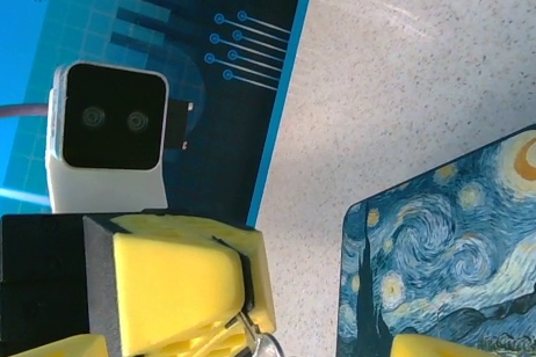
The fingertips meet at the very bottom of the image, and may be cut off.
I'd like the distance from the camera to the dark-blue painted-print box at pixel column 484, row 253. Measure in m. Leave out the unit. 0.217
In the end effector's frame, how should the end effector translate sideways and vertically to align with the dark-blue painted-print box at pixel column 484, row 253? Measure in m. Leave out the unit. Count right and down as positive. 0.115, 0.052
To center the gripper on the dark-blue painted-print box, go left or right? right
